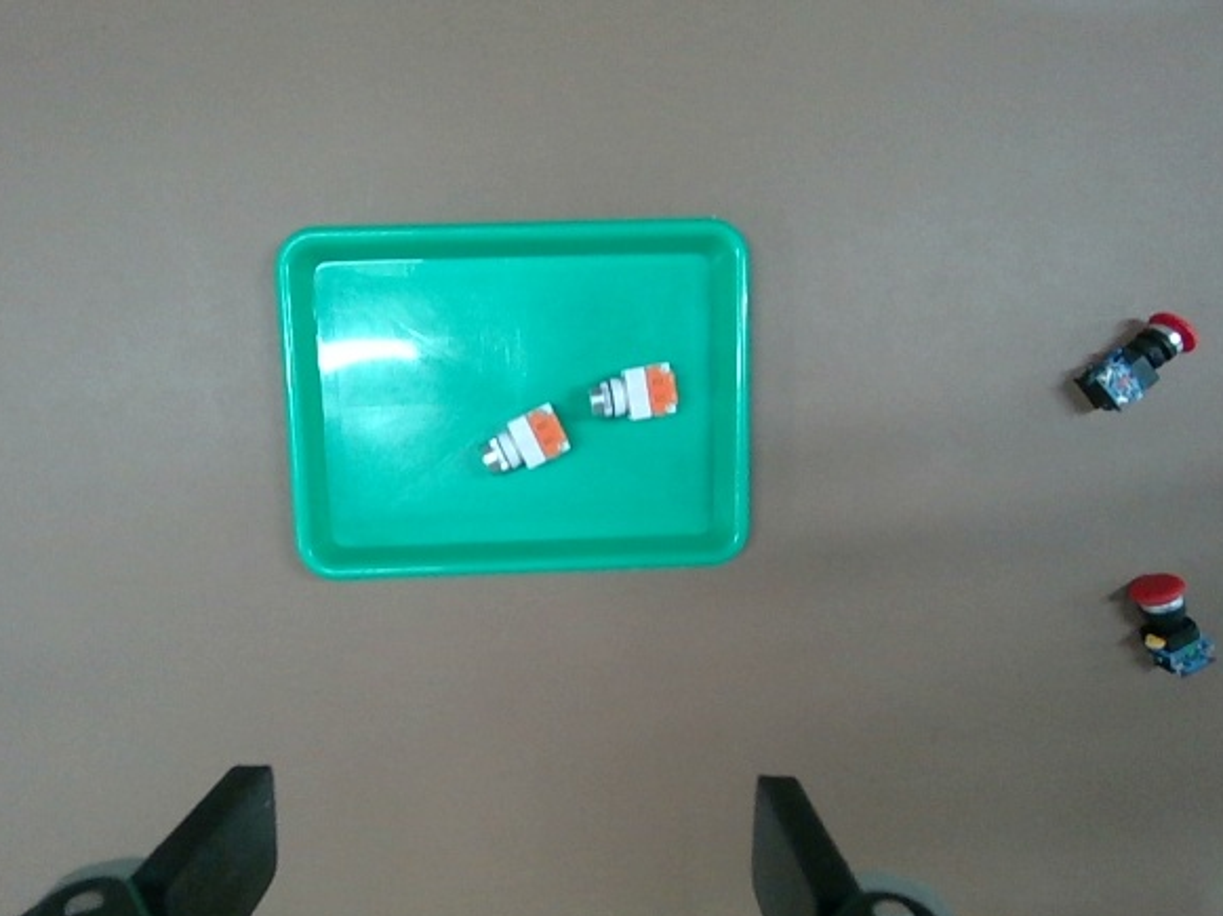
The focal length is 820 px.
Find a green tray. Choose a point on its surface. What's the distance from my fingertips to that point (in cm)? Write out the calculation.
Where the fingertips would meet: at (515, 823), depth ≈ 16.4 cm
Green tray: at (426, 331), depth ≈ 60.6 cm
Ahead = object depth - fingertip depth = 60.6 - 16.4 = 44.2 cm
Right of the fingertips ≈ -9.4 cm
Down from the fingertips ≈ -19.8 cm
Distance = √(ahead² + right² + down²) = √(44.2² + (-9.4)² + (-19.8)²) = 49.3 cm
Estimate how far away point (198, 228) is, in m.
0.587
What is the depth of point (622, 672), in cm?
65.0
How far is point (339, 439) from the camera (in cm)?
61.4
